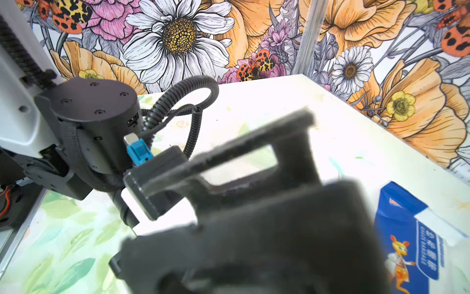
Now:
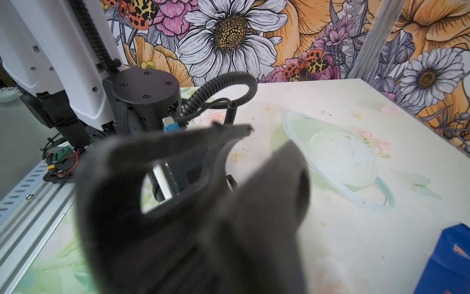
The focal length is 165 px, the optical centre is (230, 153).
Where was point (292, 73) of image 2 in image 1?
[245, 73]
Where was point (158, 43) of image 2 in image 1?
[98, 49]
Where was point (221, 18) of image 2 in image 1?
[168, 21]
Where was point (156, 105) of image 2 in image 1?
moved
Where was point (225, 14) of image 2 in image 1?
[171, 17]
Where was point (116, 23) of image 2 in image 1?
[36, 26]
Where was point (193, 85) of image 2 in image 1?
[147, 92]
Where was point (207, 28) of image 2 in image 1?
[154, 31]
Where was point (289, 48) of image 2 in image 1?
[239, 49]
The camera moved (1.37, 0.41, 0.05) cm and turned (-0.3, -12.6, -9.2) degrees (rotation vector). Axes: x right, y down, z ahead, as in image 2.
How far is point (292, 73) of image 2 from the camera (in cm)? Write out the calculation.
Same point in image 1: (245, 73)
Lens distortion: small, but non-square pixels can throw off triangulation
Depth by eye ≈ 57.5 cm
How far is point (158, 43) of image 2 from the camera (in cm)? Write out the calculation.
Same point in image 1: (98, 49)
Lens distortion: small, but non-square pixels can throw off triangulation
Depth by eye ≈ 50.2 cm
